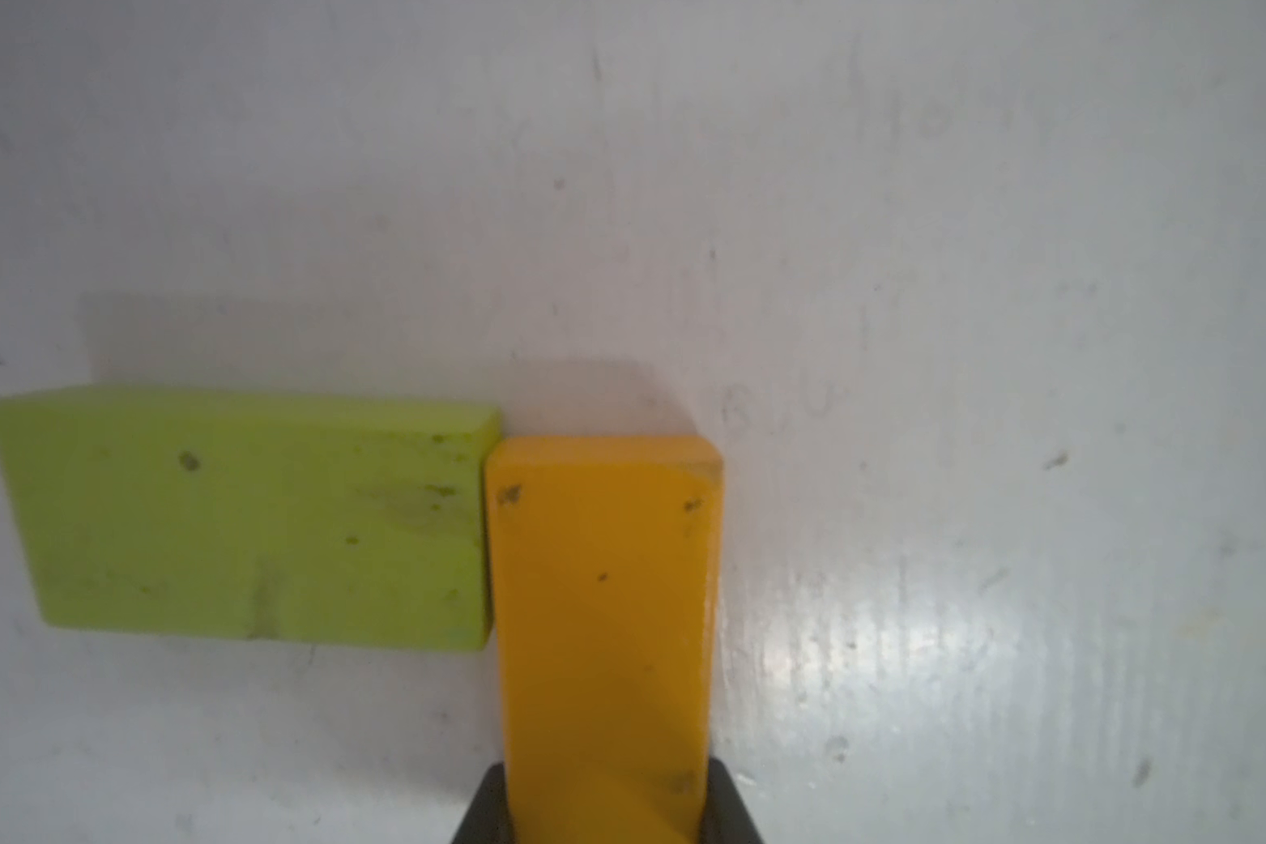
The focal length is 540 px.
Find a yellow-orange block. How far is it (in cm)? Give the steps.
Location: (605, 510)
Opposite edges: (502, 679), (709, 679)
Apparent size = 709 − 502 = 207 px
True size ≈ 2.7 cm
Distance from the camera = focal length × true size / apparent size = 540 × 2.7 / 207 = 7.0 cm
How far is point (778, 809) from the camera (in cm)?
9.5
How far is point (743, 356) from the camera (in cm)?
7.3
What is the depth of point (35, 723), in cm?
9.6
